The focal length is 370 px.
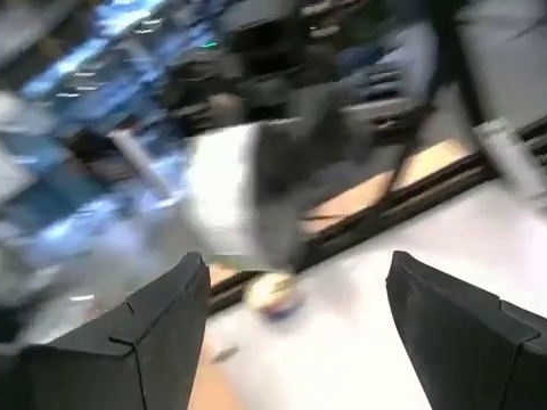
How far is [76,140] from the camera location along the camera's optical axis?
393.6cm

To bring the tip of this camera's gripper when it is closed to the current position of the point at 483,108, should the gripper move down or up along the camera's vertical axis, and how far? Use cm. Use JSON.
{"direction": "up", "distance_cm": 17.3}

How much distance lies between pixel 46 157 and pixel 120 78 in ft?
3.983

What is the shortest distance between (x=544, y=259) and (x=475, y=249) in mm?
85

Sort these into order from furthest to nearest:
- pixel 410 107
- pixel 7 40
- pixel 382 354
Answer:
1. pixel 7 40
2. pixel 382 354
3. pixel 410 107

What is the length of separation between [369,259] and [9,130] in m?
4.377

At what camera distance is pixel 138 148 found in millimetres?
3784

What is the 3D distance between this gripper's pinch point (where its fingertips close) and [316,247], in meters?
0.627

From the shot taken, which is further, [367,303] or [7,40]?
[7,40]

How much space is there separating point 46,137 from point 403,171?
424.4 cm

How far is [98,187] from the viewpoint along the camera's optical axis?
164.52 inches

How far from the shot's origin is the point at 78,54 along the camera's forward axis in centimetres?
365.3

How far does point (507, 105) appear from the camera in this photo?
230.4 cm

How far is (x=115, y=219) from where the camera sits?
428.9cm

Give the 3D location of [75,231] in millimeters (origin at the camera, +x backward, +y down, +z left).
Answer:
(-4197, 312, 2298)

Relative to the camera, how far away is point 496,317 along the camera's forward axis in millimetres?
67

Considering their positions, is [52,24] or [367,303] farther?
[52,24]

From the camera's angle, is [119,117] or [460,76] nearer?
[460,76]

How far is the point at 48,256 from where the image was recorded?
160.07 inches

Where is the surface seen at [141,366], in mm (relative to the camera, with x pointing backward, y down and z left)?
(-60, 27, 22)

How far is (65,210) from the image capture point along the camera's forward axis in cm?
418.9

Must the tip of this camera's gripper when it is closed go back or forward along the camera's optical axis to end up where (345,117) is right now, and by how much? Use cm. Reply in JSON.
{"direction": "forward", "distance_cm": 13.4}

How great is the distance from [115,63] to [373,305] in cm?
397.8

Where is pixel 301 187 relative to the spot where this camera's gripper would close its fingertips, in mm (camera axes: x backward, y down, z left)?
(-98, -30, -8)

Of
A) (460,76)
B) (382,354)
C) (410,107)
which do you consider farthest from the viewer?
(460,76)

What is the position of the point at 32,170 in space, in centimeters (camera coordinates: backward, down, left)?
(-395.9, -38.2, 265.3)

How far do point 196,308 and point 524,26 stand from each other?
3858 millimetres
